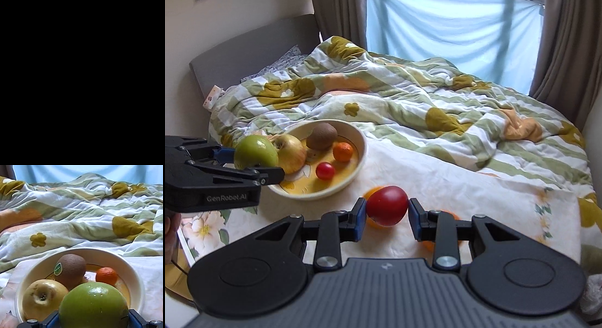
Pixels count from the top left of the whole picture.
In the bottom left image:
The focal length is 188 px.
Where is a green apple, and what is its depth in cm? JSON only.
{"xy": [93, 314], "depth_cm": 11.7}
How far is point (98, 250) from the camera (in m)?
0.339
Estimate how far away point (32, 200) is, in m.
0.793
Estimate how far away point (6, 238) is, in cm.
71.3
